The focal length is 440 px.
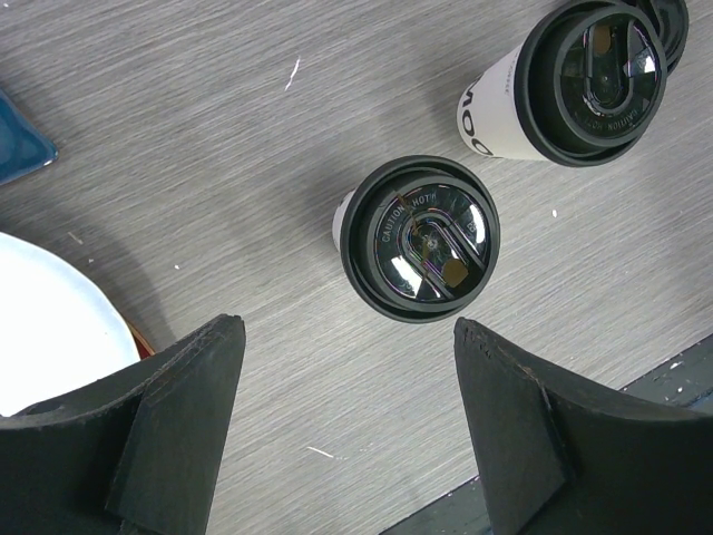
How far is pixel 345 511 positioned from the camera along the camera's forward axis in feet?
1.22

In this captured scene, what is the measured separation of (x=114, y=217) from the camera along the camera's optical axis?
29.6cm

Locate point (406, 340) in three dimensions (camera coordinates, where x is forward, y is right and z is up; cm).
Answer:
(35.9, 4.0, -5.8)

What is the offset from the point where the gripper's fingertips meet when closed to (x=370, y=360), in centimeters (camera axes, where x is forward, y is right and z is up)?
(20.6, 1.4, -5.5)

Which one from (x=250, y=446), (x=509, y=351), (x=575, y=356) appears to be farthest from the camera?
(x=575, y=356)

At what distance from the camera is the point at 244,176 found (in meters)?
0.31

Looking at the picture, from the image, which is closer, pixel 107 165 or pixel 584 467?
pixel 584 467

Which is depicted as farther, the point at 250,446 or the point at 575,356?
the point at 575,356

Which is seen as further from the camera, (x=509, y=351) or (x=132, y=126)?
(x=132, y=126)

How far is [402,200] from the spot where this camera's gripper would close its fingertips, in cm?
8.5

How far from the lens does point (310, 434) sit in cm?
35.4

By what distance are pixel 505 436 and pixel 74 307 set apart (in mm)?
274

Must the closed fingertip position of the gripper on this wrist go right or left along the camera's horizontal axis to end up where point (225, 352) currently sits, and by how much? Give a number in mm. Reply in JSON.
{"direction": "left", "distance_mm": 35}

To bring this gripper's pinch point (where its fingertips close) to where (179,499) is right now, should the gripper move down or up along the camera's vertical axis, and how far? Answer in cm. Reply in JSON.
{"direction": "down", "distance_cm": 3.2}

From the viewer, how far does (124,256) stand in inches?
11.87

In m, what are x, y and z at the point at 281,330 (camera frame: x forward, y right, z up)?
(0.335, -0.058, -0.046)

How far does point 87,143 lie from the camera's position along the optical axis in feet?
0.94

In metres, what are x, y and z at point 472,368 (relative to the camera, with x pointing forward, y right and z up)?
(0.125, 0.033, -0.028)

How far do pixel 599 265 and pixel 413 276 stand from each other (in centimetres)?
25.3

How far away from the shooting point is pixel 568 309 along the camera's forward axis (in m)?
0.39

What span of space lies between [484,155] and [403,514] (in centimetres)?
31.7

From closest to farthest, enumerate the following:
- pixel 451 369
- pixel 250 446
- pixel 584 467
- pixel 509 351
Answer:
1. pixel 584 467
2. pixel 509 351
3. pixel 250 446
4. pixel 451 369

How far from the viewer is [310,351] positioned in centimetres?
34.3

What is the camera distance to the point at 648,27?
8.87 inches

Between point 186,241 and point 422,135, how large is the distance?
0.19m

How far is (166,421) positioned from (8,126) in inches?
10.38

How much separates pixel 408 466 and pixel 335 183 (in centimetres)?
24.9
